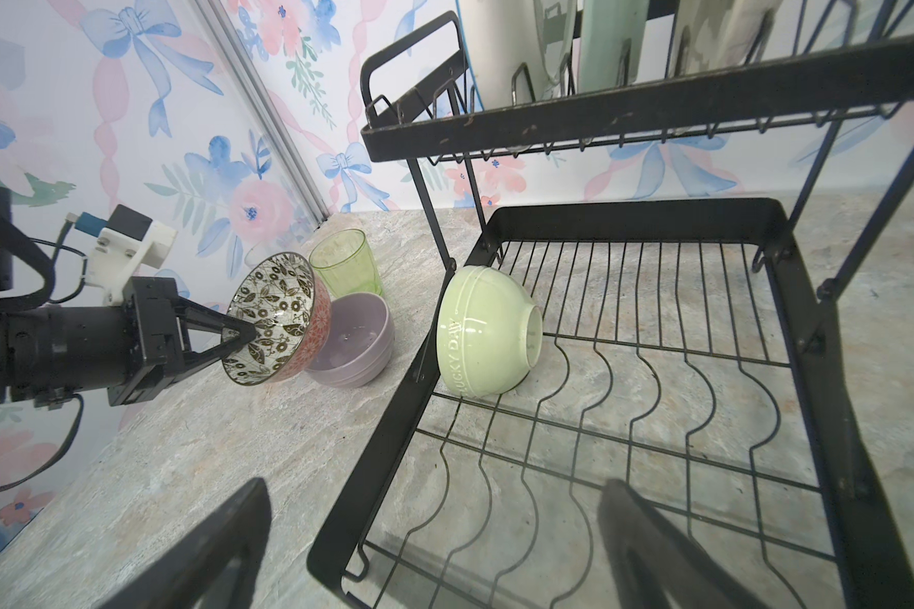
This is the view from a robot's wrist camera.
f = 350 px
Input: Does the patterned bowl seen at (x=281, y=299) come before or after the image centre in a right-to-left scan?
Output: After
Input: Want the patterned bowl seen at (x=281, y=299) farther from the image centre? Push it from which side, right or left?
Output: Right
